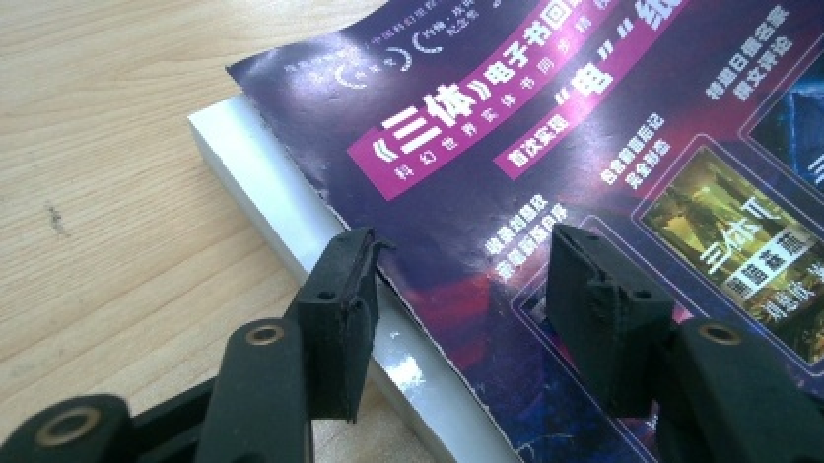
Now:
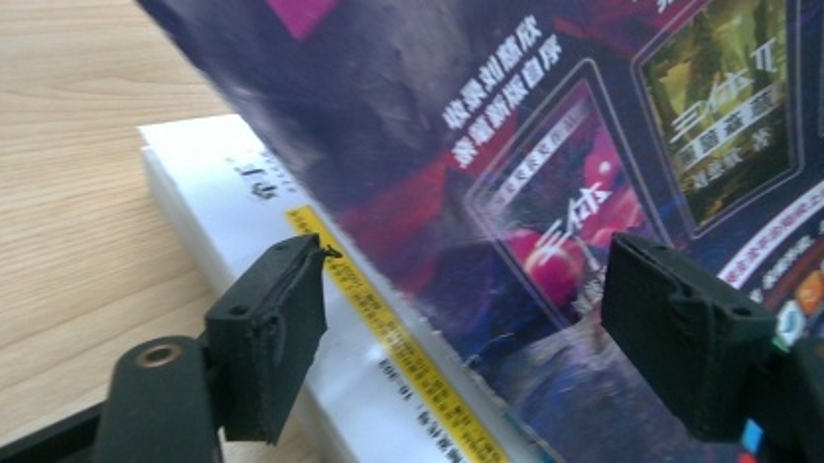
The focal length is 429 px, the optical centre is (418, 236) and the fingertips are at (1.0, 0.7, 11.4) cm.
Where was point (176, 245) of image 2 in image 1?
[231, 206]
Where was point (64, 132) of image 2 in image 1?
[126, 117]
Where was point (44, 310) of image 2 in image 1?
[130, 272]
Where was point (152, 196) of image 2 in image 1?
[206, 163]
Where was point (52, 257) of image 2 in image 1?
[130, 227]
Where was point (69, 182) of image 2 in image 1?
[136, 160]
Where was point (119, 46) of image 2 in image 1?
[164, 31]
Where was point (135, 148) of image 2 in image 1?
[186, 123]
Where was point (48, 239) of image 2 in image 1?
[126, 212]
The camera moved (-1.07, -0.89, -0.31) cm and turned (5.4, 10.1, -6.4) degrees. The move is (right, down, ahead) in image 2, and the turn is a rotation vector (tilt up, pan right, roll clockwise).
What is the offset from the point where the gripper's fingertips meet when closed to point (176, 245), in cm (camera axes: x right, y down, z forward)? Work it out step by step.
Match in image 1: (231, 206)
Lens distortion: small
With the camera's turn undone = (231, 206) rotated by (-5.4, -10.1, 6.4) degrees = (137, 218)
Parallax in x = 137 - 176 = -39 px
Pixels from centre = 137 - 418 = -281 px
Depth = (focal length · move right - pixels from centre · move ahead) / parallax = (429 · (-1.07) - (-281) · (-0.31)) / (-39) = (-459.03 - 87.11) / (-39) = -546.14 / (-39) = 14.0 cm
Right of the camera = (x - centre x) · depth / focal length = (176 - 418) · 14.0 / 429 = -7.9 cm
Down from the camera = (y - centre y) · depth / focal length = (245 - 236) · 14.0 / 429 = 0.3 cm
Offset = (right, down, depth) - fingertips = (-7.9, 0.3, 14.0) - (1.0, 0.7, 11.4) = (-8.9, -0.4, 2.6) cm
Would the fingertips close on that exact spot? no
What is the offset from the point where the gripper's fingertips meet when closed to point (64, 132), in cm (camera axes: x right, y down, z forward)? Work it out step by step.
Match in image 1: (126, 117)
Lens distortion: small
With the camera's turn undone = (126, 117) rotated by (-5.4, -10.1, 6.4) degrees = (25, 105)
Parallax in x = 25 - 64 = -39 px
Pixels from centre = 25 - 418 = -393 px
Depth = (focal length · move right - pixels from centre · move ahead) / parallax = (429 · (-1.07) - (-393) · (-0.31)) / (-39) = (-459.03 - 121.83) / (-39) = -580.86 / (-39) = 14.9 cm
Right of the camera ≈ -12.5 cm
Down from the camera ≈ -3.6 cm
Offset = (right, down, depth) - fingertips = (-12.5, -3.6, 14.9) - (1.0, 0.7, 11.4) = (-13.5, -4.3, 3.5) cm
Would the fingertips close on that exact spot? no
